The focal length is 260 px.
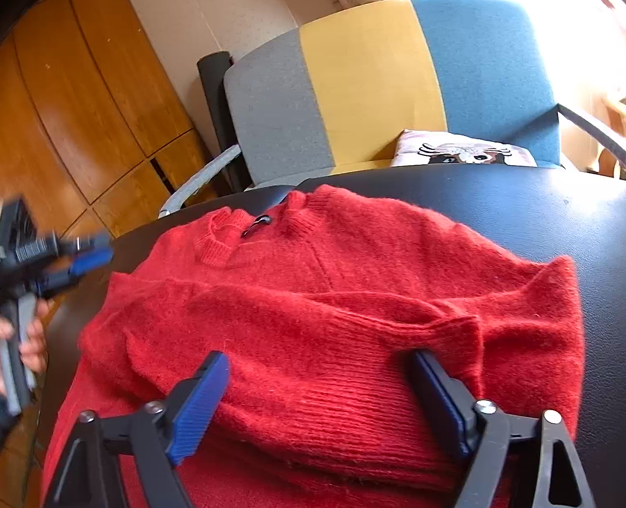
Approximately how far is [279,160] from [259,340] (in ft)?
2.885

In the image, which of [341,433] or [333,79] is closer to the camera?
[341,433]

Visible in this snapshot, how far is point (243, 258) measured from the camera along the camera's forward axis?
0.236 m

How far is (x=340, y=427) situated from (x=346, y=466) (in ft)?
0.057

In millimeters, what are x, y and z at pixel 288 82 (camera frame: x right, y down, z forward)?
(-83, -572, 735)

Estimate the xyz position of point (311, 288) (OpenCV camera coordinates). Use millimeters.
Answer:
(-1, 23, 176)

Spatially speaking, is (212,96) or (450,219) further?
(212,96)

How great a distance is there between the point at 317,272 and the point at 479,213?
5.74 inches

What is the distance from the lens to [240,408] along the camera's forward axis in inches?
3.95

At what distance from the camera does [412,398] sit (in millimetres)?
89

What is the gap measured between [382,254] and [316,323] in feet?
0.252

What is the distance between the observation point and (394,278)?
15.9 cm

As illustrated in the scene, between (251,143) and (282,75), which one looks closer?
(282,75)

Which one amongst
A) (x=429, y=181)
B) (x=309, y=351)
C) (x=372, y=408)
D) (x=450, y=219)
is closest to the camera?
(x=372, y=408)

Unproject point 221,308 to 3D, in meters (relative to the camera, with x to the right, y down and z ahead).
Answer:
(-0.058, 0.034, 0.156)

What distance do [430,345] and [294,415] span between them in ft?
0.212

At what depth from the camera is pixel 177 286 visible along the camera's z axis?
20.3cm

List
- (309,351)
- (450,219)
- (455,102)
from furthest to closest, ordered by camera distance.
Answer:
(455,102) → (450,219) → (309,351)

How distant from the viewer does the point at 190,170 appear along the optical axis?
1.263m

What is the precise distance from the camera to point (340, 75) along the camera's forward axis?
657mm

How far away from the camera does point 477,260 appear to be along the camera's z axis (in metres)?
0.145

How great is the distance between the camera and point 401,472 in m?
0.067

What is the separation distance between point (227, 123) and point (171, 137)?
412 mm
